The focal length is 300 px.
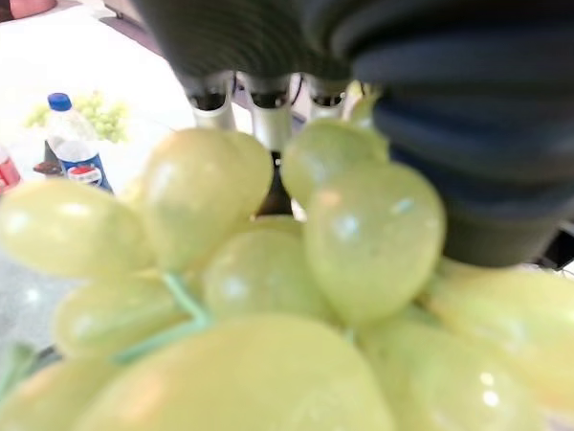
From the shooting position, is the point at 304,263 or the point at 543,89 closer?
the point at 543,89

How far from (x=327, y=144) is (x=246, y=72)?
3.2 cm

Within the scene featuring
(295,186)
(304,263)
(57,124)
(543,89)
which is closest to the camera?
(543,89)

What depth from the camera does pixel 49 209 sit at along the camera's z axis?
0.068m

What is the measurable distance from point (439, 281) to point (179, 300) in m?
0.060

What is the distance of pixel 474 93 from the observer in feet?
0.155

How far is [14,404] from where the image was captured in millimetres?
64

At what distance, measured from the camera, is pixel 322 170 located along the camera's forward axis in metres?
0.078

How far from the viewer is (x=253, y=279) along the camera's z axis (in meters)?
0.064

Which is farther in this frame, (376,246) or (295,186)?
(295,186)

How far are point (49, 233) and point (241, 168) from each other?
0.143 ft

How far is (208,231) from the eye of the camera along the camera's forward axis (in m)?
0.071

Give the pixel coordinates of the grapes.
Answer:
(274, 294)

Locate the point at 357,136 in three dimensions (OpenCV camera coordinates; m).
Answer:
(0.019, -0.021, 0.082)

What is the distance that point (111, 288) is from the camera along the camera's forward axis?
70mm

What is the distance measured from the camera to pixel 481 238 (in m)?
0.060

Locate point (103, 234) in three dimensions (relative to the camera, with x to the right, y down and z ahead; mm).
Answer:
(-42, 4, 70)

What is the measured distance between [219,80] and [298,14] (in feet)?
0.145
